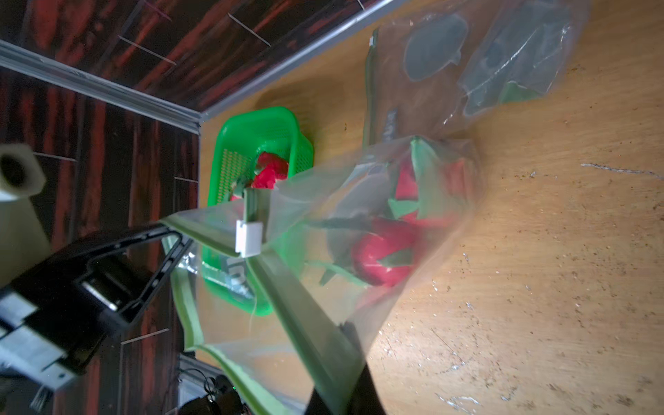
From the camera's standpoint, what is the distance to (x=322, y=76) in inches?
20.52

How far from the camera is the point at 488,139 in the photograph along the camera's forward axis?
13.31 inches

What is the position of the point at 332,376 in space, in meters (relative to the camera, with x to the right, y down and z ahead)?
(-0.001, 0.047, 0.069)

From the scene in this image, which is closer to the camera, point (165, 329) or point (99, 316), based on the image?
point (99, 316)

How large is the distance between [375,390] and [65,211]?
33.93 inches

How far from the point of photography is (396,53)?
0.424 meters

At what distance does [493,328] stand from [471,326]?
2.6 cm

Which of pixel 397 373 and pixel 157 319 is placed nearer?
pixel 397 373

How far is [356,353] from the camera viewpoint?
3.03 inches

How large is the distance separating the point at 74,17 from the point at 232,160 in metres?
0.369

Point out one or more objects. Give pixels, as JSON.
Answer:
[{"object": "white slider", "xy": [248, 238]}]

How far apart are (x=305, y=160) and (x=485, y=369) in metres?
0.428

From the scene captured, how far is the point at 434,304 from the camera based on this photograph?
0.358 metres

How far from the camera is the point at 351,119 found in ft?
1.539

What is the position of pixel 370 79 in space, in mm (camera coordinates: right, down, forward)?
(67, -229, 452)

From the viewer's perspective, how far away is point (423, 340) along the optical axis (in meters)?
0.363

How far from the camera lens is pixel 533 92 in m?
0.294

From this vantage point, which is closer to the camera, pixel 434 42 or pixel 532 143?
pixel 532 143
